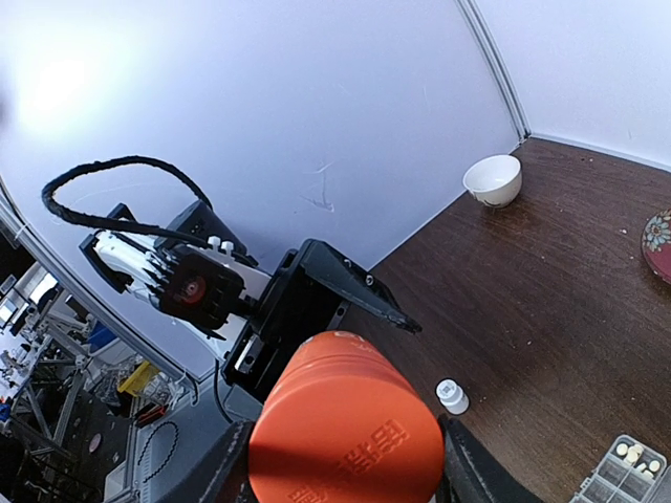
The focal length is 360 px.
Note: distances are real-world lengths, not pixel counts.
The estimated distance from the spot at pixel (258, 45) to the spot at pixel (90, 68) is 314 mm.
The z-distance from the camera to the spot at pixel (228, 150) is 616 mm.
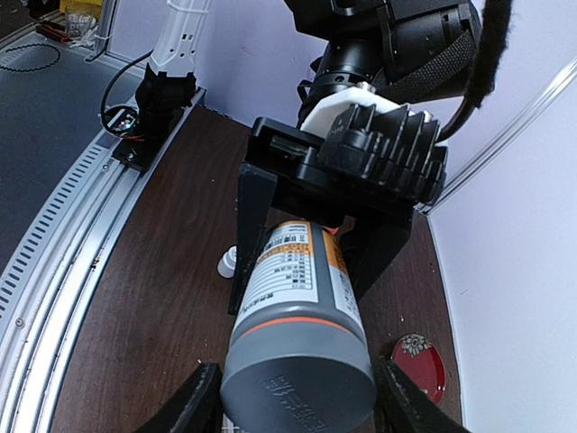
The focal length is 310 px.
The estimated distance from the spot at pixel (138, 201) to the spot at pixel (220, 311) is 209 mm.
The z-distance from the camera to the spot at pixel (220, 311) is 401 mm.
